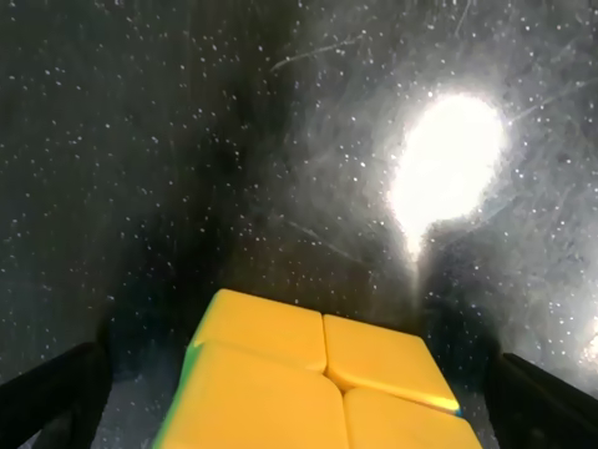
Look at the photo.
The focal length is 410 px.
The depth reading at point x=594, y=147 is 0.090 meters.
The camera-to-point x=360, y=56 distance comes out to 0.087 meters.
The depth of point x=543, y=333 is 0.099 meters.
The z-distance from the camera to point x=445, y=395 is 0.078 meters.
